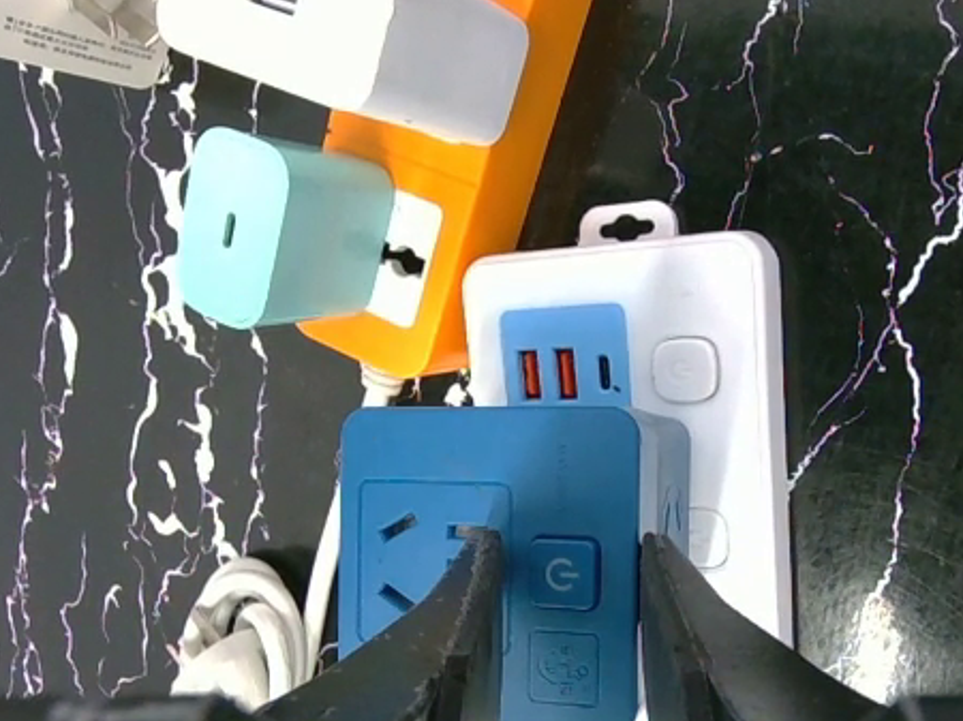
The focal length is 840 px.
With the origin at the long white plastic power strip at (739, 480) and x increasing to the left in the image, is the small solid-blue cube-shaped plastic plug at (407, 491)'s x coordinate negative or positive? positive
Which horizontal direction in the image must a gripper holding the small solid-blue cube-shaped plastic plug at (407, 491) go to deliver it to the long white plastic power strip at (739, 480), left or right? right
